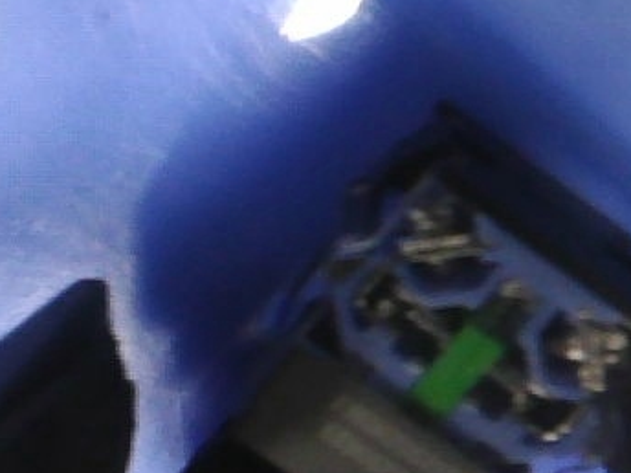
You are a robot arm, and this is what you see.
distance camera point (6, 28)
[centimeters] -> That's 12.1 centimeters.
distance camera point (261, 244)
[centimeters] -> That's 12.7 centimeters.
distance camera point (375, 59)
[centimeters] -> That's 11.3 centimeters.
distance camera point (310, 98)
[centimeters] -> That's 11.7 centimeters.
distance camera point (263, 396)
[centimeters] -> That's 10.1 centimeters.
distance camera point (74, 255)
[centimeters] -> That's 13.4 centimeters.
